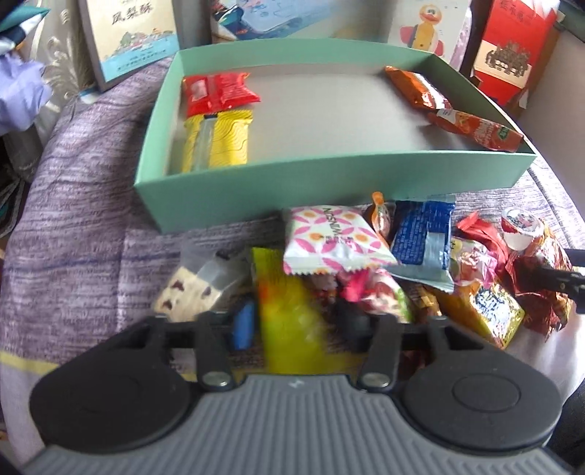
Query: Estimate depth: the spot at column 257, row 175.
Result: 6.4 in
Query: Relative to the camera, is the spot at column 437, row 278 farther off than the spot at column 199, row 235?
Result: Nope
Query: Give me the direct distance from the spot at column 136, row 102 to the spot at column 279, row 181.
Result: 11.1 in
